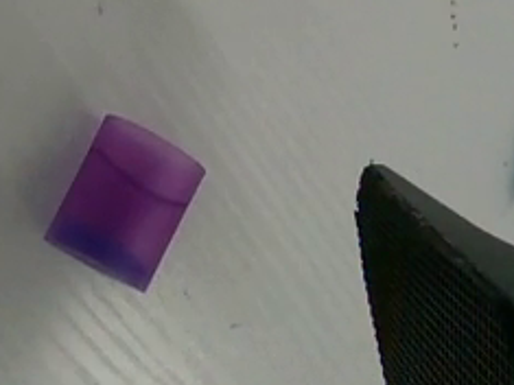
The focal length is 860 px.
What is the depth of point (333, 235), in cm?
22.1
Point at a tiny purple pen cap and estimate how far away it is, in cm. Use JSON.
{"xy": [132, 191], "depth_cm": 18.2}
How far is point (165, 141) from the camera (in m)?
0.19
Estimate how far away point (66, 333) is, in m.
0.19
